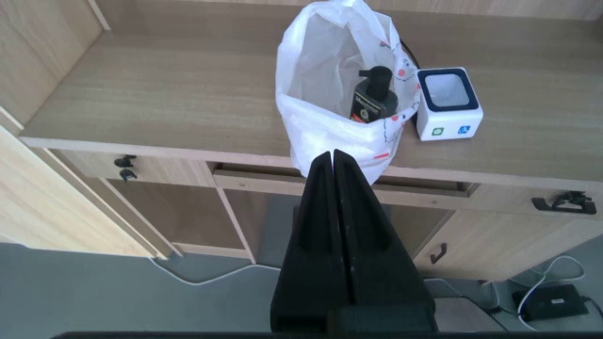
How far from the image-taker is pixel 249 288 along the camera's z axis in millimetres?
1107

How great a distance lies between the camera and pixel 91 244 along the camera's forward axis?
98.6 centimetres

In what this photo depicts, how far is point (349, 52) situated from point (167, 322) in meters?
1.02

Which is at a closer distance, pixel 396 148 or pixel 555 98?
pixel 396 148

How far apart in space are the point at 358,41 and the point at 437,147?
0.836 feet

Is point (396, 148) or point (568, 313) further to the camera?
point (568, 313)

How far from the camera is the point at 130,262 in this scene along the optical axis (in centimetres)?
116.4

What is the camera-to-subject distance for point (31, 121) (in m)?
0.56

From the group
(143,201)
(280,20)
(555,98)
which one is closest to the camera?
(555,98)

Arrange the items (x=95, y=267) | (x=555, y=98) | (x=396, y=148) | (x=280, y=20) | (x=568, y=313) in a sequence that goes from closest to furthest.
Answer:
1. (x=396, y=148)
2. (x=555, y=98)
3. (x=280, y=20)
4. (x=568, y=313)
5. (x=95, y=267)

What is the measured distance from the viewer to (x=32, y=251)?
1.19m

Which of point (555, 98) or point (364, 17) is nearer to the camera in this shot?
point (364, 17)

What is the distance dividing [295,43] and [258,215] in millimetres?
666

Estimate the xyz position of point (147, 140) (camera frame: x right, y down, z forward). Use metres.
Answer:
(-0.262, -0.056, 0.529)

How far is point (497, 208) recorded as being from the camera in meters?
0.61

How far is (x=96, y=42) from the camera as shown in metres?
0.69

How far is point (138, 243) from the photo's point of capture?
0.96m

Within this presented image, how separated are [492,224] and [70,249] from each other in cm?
127.0

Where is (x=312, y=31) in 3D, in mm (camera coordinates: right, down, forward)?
(24, -272, 589)

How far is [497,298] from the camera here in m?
1.07

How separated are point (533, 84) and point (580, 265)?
90.5 cm

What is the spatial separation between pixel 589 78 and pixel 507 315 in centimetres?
80.4

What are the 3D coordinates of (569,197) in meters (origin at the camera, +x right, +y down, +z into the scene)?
(0.487, 0.043, 0.550)
